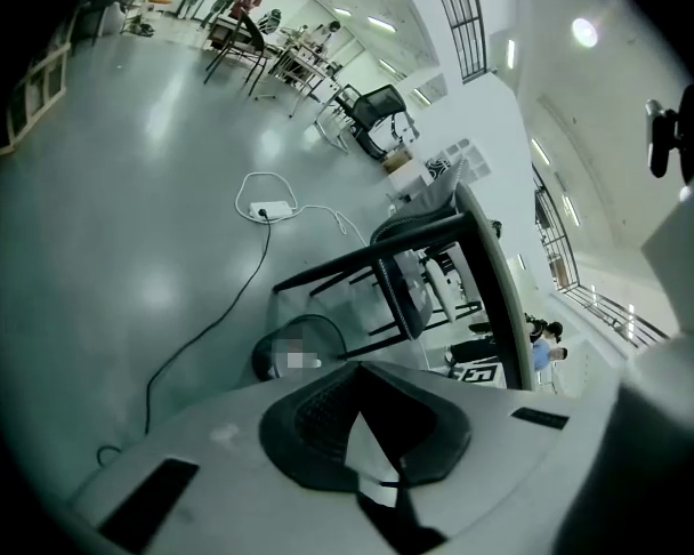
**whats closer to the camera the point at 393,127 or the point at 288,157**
The point at 288,157

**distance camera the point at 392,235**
56 cm

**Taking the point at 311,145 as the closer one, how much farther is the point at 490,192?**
114 cm

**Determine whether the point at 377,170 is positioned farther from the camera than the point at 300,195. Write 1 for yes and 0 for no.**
1

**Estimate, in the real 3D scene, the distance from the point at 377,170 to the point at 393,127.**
89 cm

